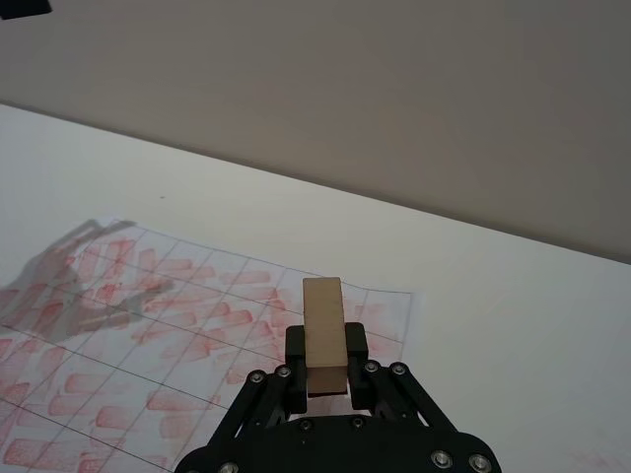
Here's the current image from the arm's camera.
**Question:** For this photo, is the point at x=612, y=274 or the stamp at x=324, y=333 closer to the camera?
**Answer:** The stamp at x=324, y=333

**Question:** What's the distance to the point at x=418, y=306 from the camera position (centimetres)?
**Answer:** 27.0 centimetres

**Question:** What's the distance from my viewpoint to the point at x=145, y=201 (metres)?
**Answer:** 0.354 metres

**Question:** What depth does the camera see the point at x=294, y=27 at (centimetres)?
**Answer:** 31.4 centimetres

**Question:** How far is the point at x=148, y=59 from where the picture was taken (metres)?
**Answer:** 0.391 metres

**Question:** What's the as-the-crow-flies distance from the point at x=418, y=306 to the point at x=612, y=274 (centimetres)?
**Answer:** 15.5 centimetres

